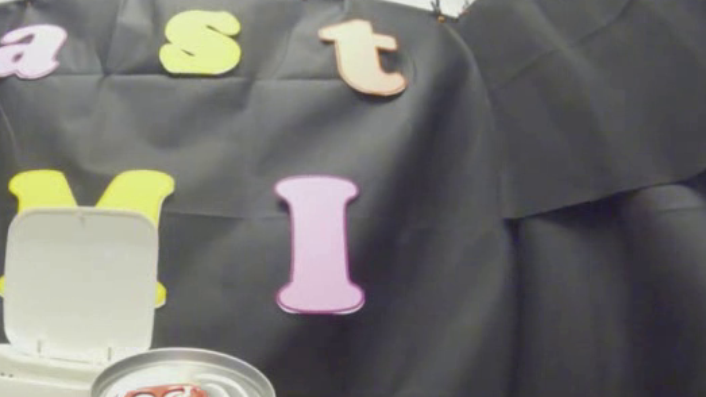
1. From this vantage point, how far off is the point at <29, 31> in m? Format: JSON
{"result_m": 0.861}
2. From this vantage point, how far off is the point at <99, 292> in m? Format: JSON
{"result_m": 0.417}
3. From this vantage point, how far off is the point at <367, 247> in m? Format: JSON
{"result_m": 0.841}
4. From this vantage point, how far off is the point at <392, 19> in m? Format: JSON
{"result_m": 1.124}
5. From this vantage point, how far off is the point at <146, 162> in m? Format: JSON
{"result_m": 0.814}
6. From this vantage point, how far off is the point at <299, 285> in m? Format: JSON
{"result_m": 0.782}
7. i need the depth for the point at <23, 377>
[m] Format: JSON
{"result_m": 0.335}
